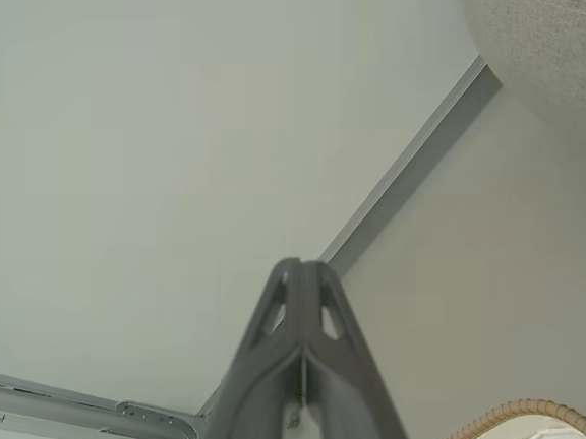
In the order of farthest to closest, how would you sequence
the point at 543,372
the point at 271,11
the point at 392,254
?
the point at 392,254 > the point at 271,11 > the point at 543,372

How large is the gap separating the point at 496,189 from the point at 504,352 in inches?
8.49

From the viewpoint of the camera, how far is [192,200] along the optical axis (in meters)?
0.711

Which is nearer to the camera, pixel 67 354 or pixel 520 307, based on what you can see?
pixel 520 307

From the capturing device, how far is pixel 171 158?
671 mm

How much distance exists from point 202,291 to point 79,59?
15.22 inches

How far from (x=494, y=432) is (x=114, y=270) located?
57.2 cm

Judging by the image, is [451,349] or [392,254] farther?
[392,254]

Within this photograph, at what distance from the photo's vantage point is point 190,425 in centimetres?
94.4

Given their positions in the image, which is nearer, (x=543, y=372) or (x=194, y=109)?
(x=543, y=372)

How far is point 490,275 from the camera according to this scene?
607mm

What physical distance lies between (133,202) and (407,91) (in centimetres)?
40.6

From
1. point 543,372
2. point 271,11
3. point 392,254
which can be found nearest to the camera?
point 543,372

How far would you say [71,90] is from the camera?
602mm

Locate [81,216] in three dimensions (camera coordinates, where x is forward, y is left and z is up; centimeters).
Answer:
(69.2, 29.5, 0.3)

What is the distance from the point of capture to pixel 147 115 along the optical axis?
63.5 cm

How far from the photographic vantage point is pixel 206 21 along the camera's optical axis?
23.23 inches

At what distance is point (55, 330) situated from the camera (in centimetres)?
78.7

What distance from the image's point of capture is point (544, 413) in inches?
13.67

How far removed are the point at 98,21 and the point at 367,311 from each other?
550 mm

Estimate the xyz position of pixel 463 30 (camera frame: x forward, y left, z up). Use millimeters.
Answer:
(645, -219, 242)

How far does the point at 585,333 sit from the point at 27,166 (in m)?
0.673

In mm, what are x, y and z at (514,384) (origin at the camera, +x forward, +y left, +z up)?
(525, -236, -176)
